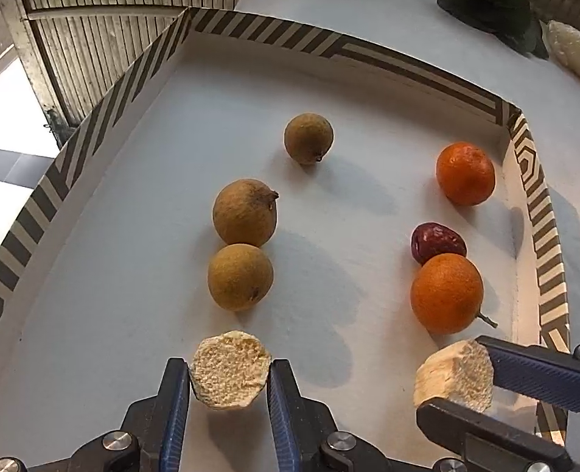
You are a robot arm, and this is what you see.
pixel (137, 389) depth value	122mm
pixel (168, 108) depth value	196mm
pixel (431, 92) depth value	218mm
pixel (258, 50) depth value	221mm
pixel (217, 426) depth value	121mm
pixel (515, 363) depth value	111mm
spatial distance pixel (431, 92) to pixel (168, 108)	161mm
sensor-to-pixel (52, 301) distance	131mm
